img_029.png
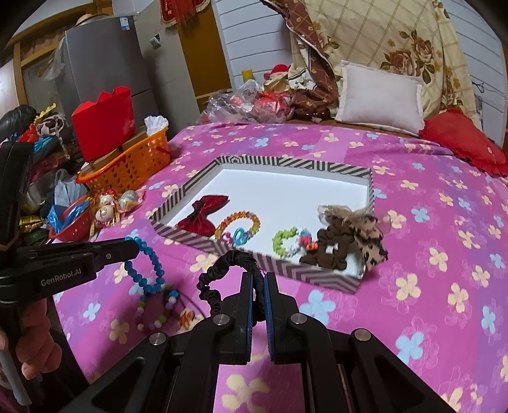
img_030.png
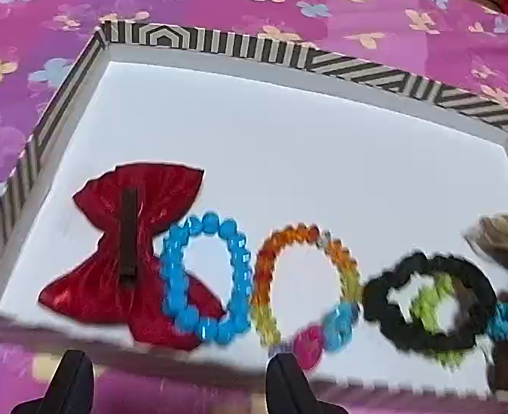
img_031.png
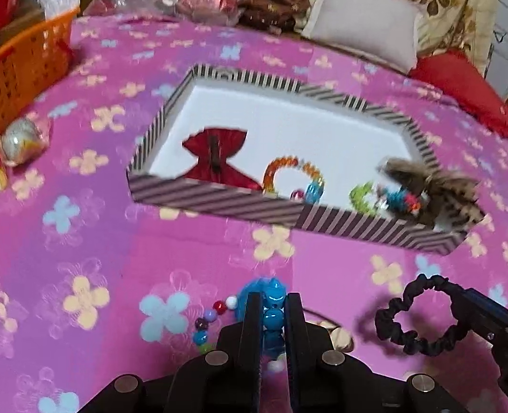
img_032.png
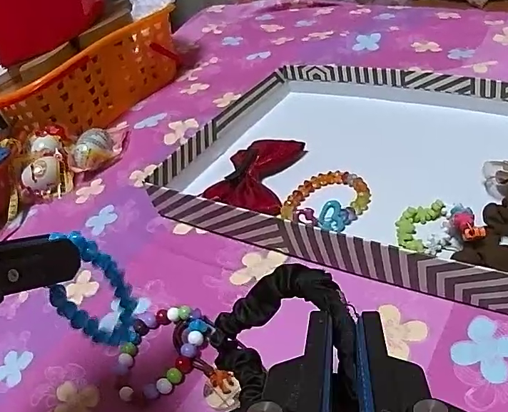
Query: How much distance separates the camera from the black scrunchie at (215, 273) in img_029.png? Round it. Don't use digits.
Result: fifteen centimetres
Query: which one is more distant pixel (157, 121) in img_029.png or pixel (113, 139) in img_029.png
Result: pixel (157, 121) in img_029.png
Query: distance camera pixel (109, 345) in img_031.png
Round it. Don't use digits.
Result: sixteen centimetres
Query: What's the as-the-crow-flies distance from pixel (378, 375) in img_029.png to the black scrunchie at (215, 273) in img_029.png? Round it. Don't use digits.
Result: thirteen centimetres
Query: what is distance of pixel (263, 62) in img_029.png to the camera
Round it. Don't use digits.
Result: one hundred one centimetres
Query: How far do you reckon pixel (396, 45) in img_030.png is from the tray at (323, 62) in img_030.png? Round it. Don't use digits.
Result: thirteen centimetres
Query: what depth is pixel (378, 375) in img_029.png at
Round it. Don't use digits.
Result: four centimetres
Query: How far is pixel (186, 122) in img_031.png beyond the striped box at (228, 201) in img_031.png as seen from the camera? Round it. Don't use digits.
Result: ten centimetres
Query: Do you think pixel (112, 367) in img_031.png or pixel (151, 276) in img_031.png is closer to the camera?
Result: pixel (112, 367) in img_031.png
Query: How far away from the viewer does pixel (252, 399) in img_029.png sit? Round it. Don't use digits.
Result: twelve centimetres
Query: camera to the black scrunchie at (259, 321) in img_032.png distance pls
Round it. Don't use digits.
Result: fifteen centimetres
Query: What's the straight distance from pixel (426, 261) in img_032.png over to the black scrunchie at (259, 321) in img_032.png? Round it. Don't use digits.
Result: twelve centimetres
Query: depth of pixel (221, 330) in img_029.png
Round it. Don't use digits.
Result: six centimetres
